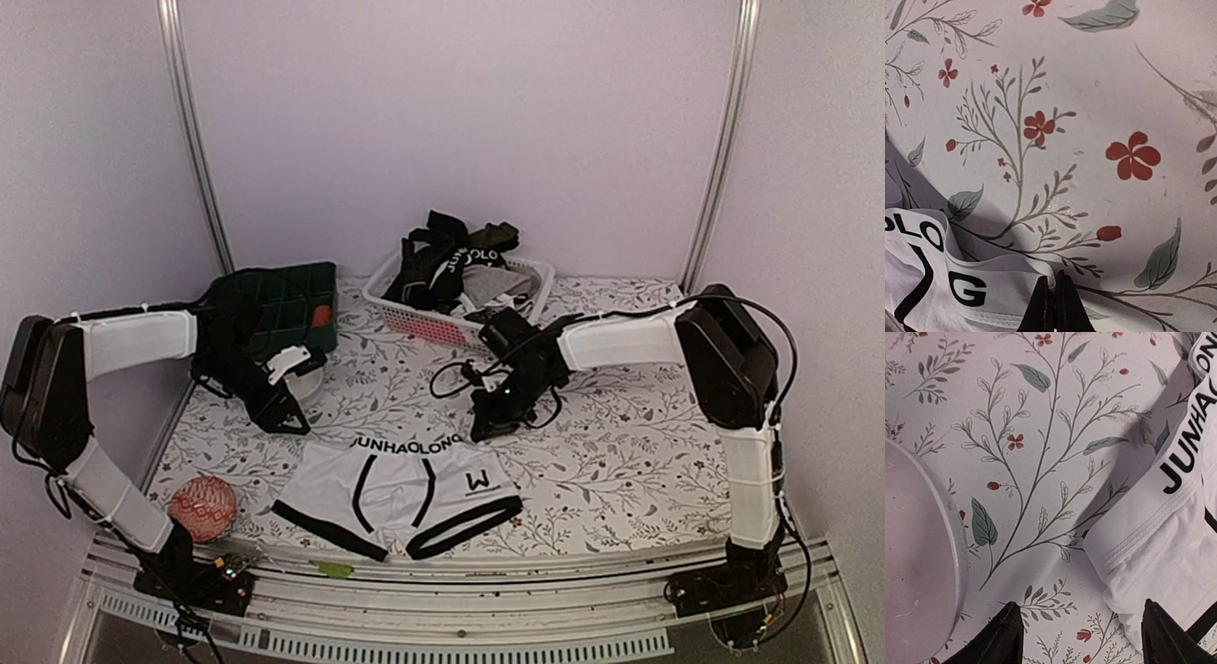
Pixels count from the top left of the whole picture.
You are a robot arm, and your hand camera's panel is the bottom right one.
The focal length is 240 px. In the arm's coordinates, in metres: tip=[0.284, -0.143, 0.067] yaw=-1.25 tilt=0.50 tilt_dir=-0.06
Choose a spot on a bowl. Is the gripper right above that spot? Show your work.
Bowl: at (897, 560)
Going straight down, the gripper lands at: (1064, 571)
Error right in the picture ≈ -0.115 m
Error up in the picture ≈ 0.009 m
Picture right, in the arm's axes = (cos(yaw), sin(yaw)) = (cos(-1.25), sin(-1.25)) = (0.315, -0.949)
Picture up, in the arm's axes = (-sin(yaw), cos(yaw)) = (0.949, 0.315)
Move = error right × picture right + error up × picture up = -0.115 × (0.315, -0.949) + 0.009 × (0.949, 0.315) = (-0.028, 0.112) m
Goal = tip + move = (0.284, -0.143) + (-0.028, 0.112) = (0.256, -0.031) m
Distance to move = √((-0.028)² + 0.112²) = 0.115 m
Lined up (within 0.02 m)? 0.115 ≥ 0.02, so no
